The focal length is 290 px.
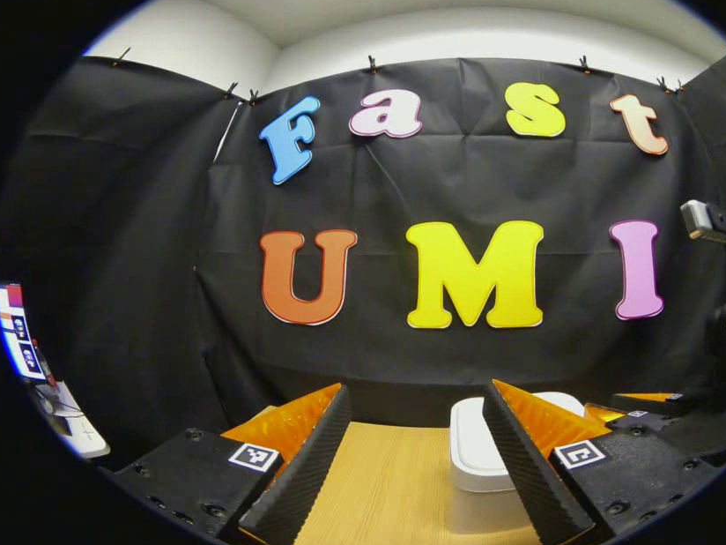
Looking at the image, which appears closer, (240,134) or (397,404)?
(397,404)

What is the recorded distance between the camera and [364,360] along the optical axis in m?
0.701

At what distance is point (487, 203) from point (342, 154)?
443mm

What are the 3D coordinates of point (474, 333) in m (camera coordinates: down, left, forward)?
(0.173, -0.268, 0.637)

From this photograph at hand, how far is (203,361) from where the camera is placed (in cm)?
80.2

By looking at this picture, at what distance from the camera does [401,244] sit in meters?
0.705

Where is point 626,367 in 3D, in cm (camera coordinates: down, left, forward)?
(31.1, -70.1, 47.5)

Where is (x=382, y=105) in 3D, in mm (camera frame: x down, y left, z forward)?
(-590, -33, 740)

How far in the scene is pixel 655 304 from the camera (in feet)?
1.408

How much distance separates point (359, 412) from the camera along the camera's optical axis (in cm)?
68.2

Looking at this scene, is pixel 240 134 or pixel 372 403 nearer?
pixel 372 403

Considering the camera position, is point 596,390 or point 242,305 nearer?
point 596,390

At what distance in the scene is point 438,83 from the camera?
0.692 m

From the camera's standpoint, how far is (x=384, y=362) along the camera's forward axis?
687 mm

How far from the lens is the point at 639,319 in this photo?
1.512ft

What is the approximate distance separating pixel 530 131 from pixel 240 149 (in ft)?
3.144

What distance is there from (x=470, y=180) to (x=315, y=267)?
19.32 inches

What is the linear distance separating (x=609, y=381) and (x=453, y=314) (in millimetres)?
515

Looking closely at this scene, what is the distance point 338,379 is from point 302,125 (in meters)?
0.881

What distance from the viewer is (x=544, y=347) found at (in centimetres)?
58.9

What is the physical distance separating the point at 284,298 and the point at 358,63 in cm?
96.2
